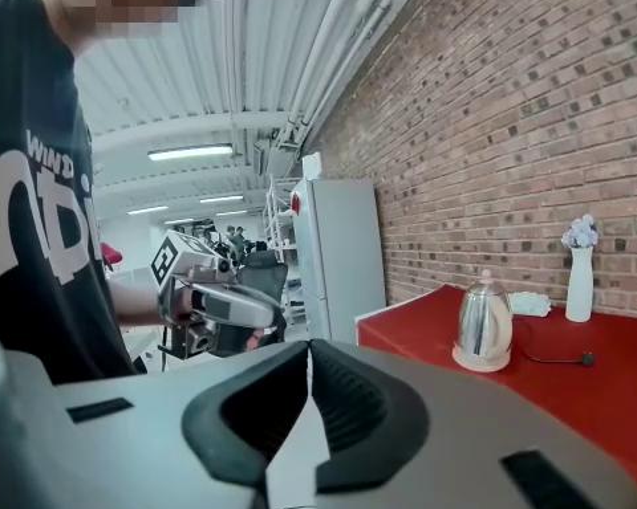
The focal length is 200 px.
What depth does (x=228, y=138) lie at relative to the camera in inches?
112.94

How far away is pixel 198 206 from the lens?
4140 mm

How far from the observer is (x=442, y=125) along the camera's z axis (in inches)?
33.95

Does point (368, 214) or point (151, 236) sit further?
point (151, 236)

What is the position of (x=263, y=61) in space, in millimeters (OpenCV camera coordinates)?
(-550, -1996, 1492)

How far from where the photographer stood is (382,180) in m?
1.476

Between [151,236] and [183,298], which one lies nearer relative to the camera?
[183,298]

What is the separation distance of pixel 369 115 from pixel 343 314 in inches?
63.85

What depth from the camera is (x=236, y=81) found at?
5.439 feet

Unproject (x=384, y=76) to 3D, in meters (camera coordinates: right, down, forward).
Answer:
(0.509, -1.315, 1.130)

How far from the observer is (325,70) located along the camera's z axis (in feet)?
4.501

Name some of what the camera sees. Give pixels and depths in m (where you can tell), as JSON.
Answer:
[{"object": "kettle", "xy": [485, 320], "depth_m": 0.396}, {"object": "white fridge", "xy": [340, 261], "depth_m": 1.431}, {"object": "white vase", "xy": [579, 269]}, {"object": "white cloth", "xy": [532, 302]}, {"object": "power cord", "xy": [588, 359]}]

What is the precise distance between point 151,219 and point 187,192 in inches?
49.48

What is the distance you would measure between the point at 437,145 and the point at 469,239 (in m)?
0.544

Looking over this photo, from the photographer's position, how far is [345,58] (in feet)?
4.131

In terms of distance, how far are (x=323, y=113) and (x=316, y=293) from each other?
2.189m

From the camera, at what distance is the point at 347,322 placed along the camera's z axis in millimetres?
1464
